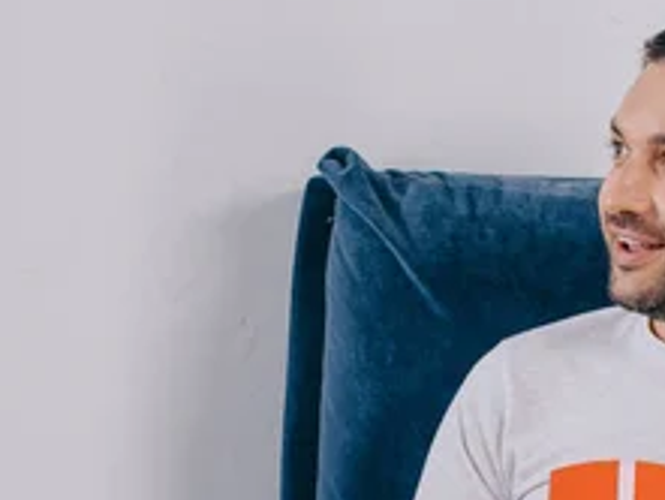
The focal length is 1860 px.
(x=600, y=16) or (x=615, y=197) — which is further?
(x=600, y=16)

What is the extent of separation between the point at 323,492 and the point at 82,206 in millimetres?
493

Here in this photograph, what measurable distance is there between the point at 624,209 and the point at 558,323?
0.54ft

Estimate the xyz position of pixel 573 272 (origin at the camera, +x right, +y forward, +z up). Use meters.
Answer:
(0.25, 1.90, -0.02)

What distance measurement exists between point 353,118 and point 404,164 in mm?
79

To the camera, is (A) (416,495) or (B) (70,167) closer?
(A) (416,495)

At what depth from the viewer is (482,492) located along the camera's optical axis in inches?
71.8

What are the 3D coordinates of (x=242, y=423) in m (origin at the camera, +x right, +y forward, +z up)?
(-0.11, 2.23, -0.21)

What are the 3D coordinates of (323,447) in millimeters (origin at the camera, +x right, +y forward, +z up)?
(-10, 1983, -210)

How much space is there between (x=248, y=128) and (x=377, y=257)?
1.03ft

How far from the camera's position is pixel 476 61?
213cm

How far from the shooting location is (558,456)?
179cm

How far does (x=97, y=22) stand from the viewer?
2.21 m

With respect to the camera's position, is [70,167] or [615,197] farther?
[70,167]

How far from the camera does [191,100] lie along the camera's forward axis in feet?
7.21

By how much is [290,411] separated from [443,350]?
0.21 metres

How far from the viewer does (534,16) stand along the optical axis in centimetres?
211

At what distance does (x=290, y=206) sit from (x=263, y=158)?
0.06m

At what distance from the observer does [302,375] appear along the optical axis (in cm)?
204

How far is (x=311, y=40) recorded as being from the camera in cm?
216

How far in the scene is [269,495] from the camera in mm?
2227
